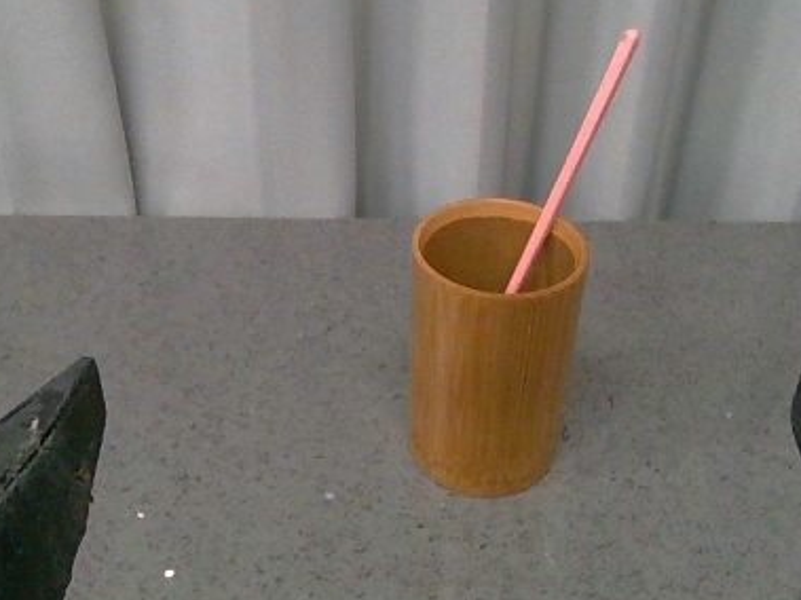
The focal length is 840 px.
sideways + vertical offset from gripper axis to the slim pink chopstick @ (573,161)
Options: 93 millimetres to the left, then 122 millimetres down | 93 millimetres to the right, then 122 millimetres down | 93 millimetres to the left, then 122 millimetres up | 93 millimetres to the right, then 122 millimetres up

93 millimetres to the right, then 122 millimetres down

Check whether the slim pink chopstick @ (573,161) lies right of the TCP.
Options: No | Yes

Yes

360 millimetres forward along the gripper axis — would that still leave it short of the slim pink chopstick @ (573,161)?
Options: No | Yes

No

